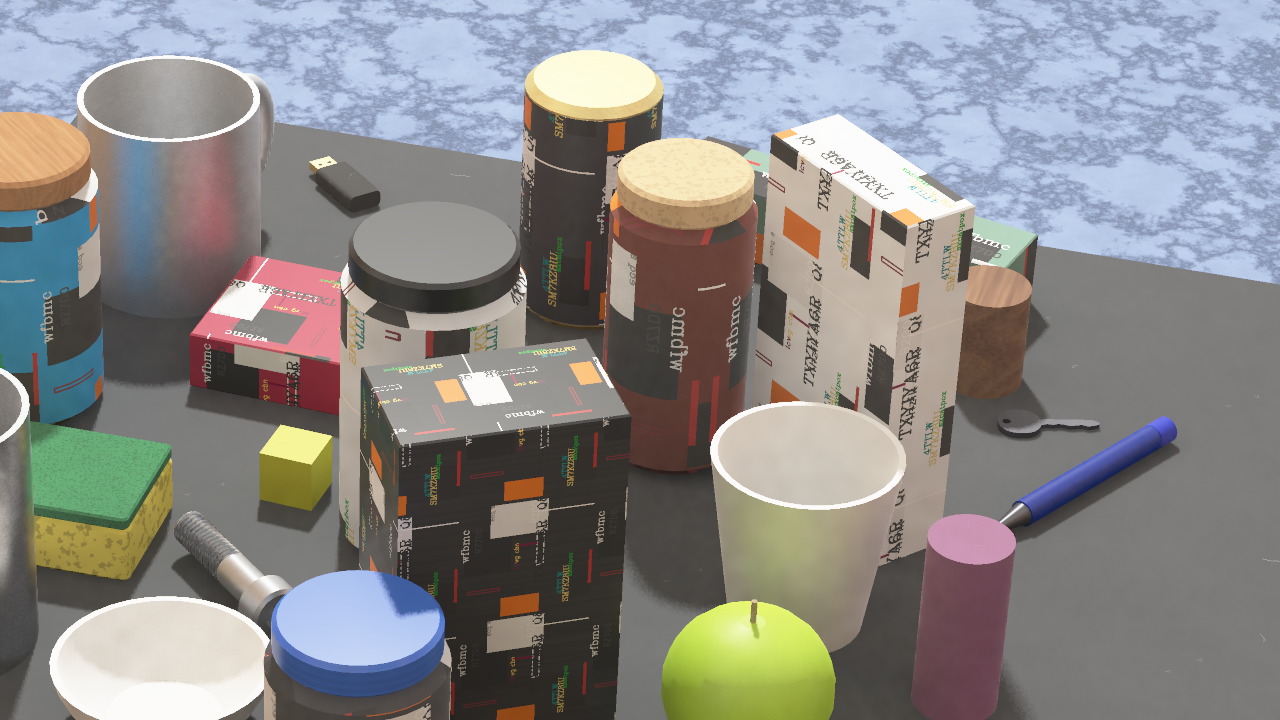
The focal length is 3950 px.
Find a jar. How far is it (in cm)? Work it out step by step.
Pixel: (679, 297)
Endpoints: (666, 473), (688, 138)
Size in pixels = sqrt((688 - 666)**2 + (473 - 138)**2) = 336 px
True size ~ 15.4 cm
Depth = focal length * true size / size in pixels = 3950 * 15.4 / 336 = 181.0 cm
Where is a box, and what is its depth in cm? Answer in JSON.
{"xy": [866, 300], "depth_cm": 170.0}
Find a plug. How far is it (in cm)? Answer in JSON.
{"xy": [345, 184], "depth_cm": 200.4}
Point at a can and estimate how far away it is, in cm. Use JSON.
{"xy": [578, 175], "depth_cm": 186.5}
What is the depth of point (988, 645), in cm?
164.0
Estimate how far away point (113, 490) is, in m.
1.72
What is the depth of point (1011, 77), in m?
4.16
